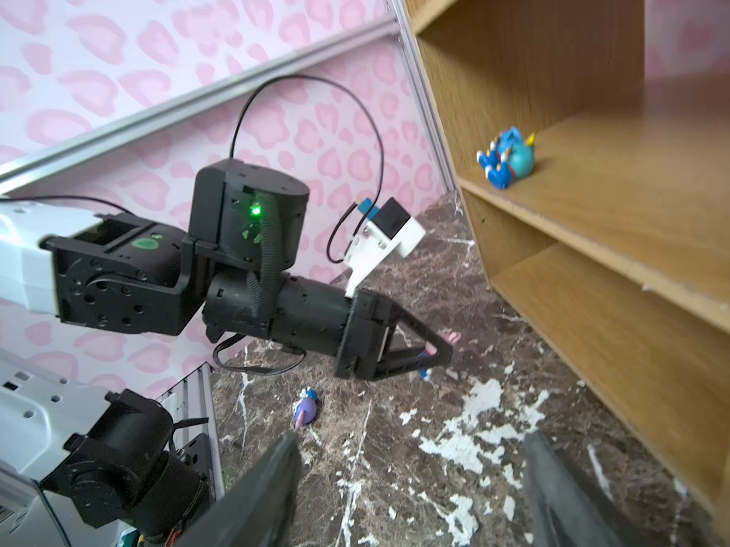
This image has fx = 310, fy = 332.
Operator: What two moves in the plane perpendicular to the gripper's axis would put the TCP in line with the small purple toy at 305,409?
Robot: Left 13.6 cm and down 22.8 cm.
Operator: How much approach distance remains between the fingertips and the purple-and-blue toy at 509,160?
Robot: Approximately 23.2 cm.
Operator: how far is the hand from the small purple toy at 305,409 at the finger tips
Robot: Approximately 34.0 cm.
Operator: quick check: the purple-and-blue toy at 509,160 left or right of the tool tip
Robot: Right.
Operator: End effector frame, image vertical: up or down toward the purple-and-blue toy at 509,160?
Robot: Up.
